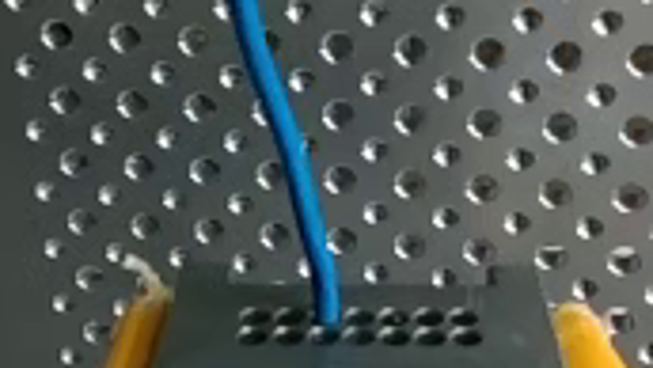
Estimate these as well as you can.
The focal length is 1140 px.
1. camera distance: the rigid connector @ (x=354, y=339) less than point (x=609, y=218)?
yep
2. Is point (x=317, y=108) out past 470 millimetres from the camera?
nope
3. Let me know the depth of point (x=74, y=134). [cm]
33.5 centimetres
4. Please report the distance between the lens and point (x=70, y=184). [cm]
34.3 centimetres
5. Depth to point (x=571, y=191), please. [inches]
12.3 inches
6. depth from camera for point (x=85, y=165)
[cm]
34.2 centimetres
